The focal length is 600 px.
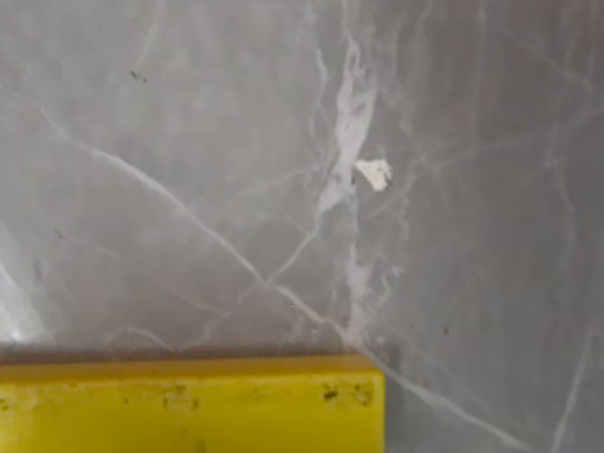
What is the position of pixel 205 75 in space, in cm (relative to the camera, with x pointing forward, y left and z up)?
(12.1, 2.0, 2.8)

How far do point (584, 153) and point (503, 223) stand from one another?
2.2 cm

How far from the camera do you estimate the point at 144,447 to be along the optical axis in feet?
0.354

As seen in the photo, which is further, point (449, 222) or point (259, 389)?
point (449, 222)

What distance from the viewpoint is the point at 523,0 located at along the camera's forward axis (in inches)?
5.25

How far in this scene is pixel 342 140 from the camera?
127 mm

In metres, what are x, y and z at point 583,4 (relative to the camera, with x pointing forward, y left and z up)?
(0.136, -0.057, 0.043)

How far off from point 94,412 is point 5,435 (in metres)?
0.017

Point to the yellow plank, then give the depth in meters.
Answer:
(143, 451), 0.108 meters

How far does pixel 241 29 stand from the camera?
0.401 feet

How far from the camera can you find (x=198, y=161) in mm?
122

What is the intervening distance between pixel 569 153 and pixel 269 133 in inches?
2.54

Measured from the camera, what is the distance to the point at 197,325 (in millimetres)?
123

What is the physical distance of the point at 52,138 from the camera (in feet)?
0.380

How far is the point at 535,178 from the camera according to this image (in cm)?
13.6

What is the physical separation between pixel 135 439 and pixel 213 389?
0.056 ft

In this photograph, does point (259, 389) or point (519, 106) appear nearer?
point (259, 389)
